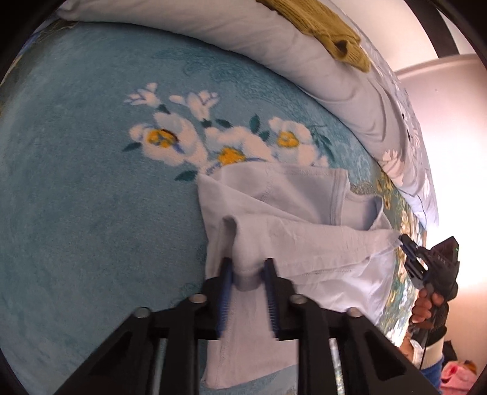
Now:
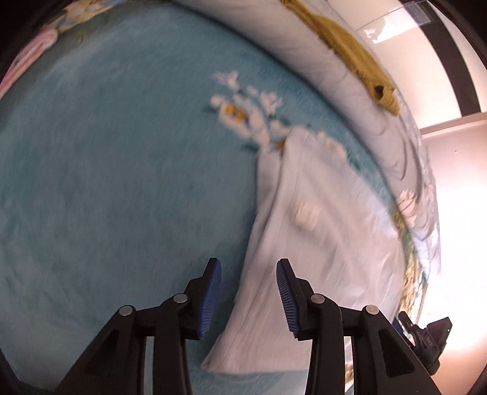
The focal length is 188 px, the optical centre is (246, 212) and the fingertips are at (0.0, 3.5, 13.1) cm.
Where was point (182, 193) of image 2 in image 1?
[131, 254]
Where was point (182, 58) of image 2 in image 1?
[91, 92]
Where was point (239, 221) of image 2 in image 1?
[194, 262]
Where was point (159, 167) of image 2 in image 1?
[103, 236]
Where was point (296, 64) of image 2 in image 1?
[228, 42]
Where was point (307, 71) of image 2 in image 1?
[245, 46]
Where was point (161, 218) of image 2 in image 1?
[123, 282]
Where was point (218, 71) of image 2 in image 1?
[133, 90]
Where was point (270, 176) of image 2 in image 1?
[213, 211]
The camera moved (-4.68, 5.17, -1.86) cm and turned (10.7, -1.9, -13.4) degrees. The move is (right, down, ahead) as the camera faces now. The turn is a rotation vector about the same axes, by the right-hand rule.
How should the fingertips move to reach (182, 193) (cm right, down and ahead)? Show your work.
Same point in image 1: (131, 254)
Lens distortion: significant, but it mostly cancels in the depth
With the camera's turn undone = (131, 254) rotated by (-10.7, 1.9, 13.4) degrees = (123, 263)
Shift in y = 263 - 193 = 70 px
Pixels from centre = 263 - 212 = 51 px
Depth = (focal length * move down - pixels from centre * move ahead) / shift = (188 * 5.17 - 51 * (-1.86)) / 70 = (971.96 - (-94.86)) / 70 = 1066.82 / 70 = 15.2 cm
Right of the camera ≈ -5.5 cm
Down from the camera ≈ -1.6 cm
From the fingertips = (right, down, depth) - fingertips = (-5.5, -1.6, 15.2) - (0.0, 3.5, 13.1) = (-5.5, -5.1, 2.1) cm
Would closing now pinch that exact spot? no
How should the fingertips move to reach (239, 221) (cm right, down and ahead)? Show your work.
Same point in image 1: (194, 262)
Lens distortion: small
With the camera's turn undone = (194, 262) rotated by (-10.7, 1.9, 13.4) degrees = (183, 287)
Shift in y = 287 - 221 = 66 px
Pixels from centre = 287 - 212 = 75 px
Depth = (focal length * move down - pixels from centre * move ahead) / shift = (188 * 5.17 - 75 * (-1.86)) / 66 = (971.96 - (-139.5)) / 66 = 1111.46 / 66 = 16.8 cm
Right of the camera = (x - centre x) * depth / focal length = (239 - 246) * 16.8 / 188 = -0.6 cm
Down from the camera = (y - centre y) * depth / focal length = (221 - 212) * 16.8 / 188 = 0.8 cm
From the fingertips = (right, down, depth) - fingertips = (-0.6, 0.8, 16.8) - (0.0, 3.5, 13.1) = (-0.6, -2.7, 3.7) cm
Would closing now pinch that exact spot? no
